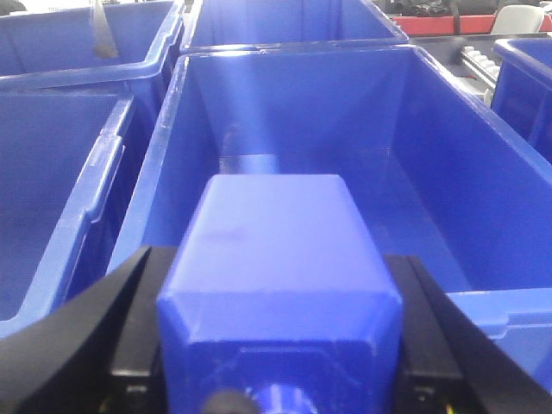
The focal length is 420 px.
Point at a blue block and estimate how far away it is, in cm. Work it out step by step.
Position in the image: (279, 297)
Edge pixels: (159, 294), (397, 294)
Apparent span = 397 − 159 = 238 px
True span ≈ 4.2 cm
Distance from the camera = focal length × true span / apparent span = 420 × 4.2 / 238 = 7.4 cm
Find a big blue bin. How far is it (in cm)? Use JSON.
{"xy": [47, 52], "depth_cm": 81.2}
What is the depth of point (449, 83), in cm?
51.5
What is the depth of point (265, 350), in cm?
6.5
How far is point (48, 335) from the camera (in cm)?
7.3
